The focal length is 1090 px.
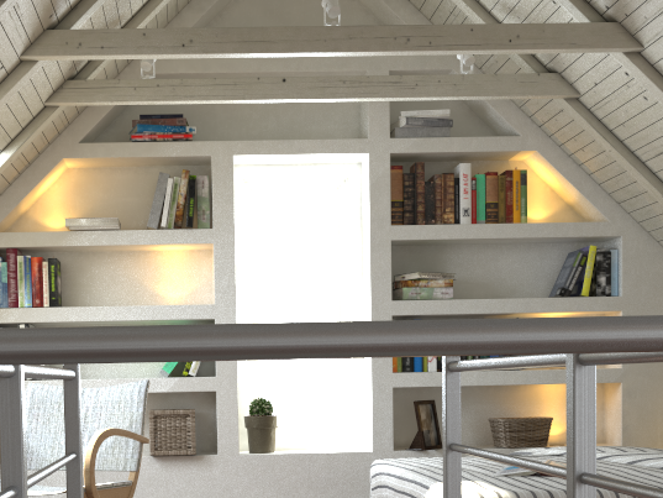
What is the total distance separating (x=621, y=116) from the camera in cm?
448

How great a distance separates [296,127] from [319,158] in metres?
0.21

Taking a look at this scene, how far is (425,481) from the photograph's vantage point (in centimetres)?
345

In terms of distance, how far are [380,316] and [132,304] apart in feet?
3.73

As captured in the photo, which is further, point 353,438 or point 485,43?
point 353,438

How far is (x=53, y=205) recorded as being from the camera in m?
5.00

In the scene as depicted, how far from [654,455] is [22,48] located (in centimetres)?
252

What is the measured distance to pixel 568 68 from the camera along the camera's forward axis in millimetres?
4503

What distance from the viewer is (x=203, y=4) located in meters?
4.99

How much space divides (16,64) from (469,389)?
2546mm

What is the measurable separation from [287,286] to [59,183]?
3.81ft

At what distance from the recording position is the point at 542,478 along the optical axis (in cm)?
333

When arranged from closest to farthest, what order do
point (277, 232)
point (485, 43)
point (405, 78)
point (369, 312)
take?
point (485, 43), point (405, 78), point (369, 312), point (277, 232)

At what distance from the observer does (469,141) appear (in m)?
5.07

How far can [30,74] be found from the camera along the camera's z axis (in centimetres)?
381

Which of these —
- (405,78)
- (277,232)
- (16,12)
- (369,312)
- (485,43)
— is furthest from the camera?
(277,232)

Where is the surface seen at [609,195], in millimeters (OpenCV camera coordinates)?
(1227, -217, 5116)

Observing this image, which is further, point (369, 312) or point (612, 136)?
point (369, 312)

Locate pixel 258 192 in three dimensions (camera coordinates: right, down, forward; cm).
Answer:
(-35, -26, 523)

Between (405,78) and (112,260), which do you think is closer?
(405,78)

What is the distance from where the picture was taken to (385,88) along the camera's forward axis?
4.49 m

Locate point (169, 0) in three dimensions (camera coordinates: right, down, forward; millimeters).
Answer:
(-654, -977, 4545)

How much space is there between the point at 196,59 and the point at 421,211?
3.93 ft
